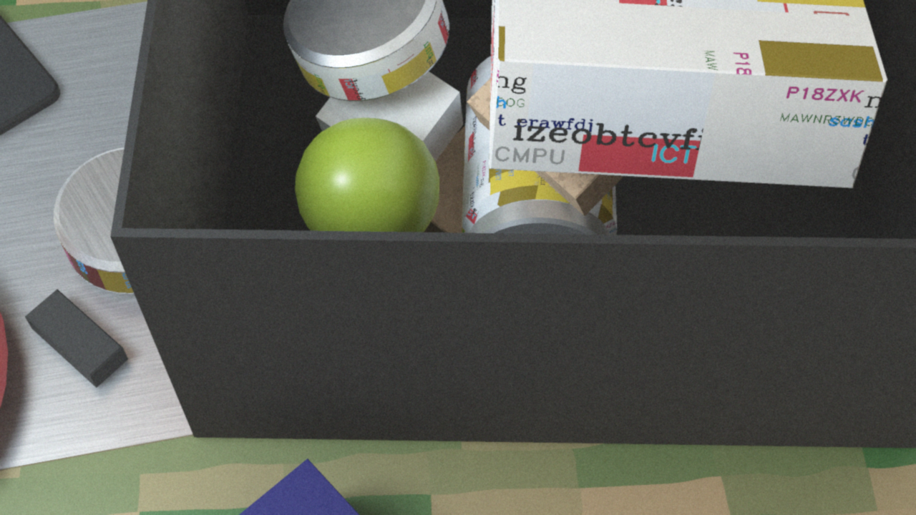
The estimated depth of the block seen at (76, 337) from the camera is 809 mm.
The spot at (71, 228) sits 824 mm from the camera.
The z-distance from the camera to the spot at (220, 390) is 742 mm.
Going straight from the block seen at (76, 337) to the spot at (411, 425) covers 197 mm.
